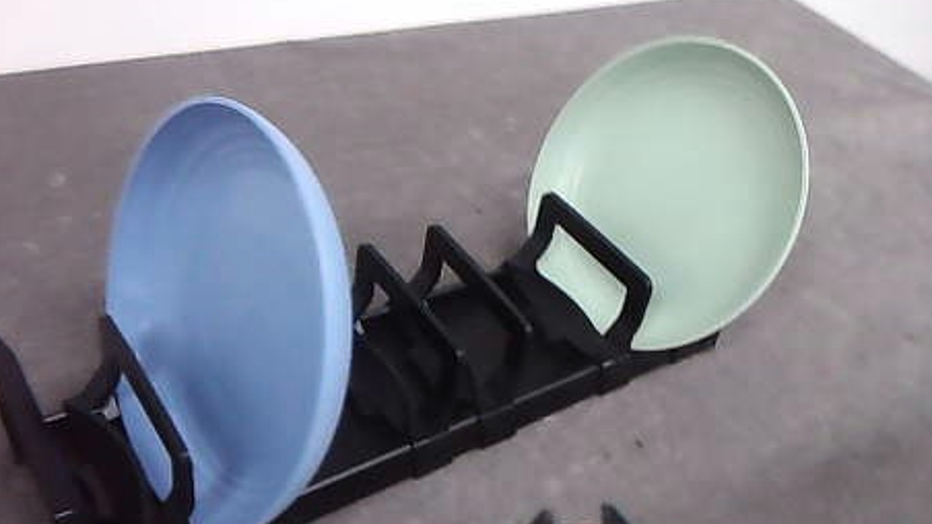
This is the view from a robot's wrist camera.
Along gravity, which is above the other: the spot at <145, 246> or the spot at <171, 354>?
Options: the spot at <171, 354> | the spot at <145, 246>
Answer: the spot at <145, 246>
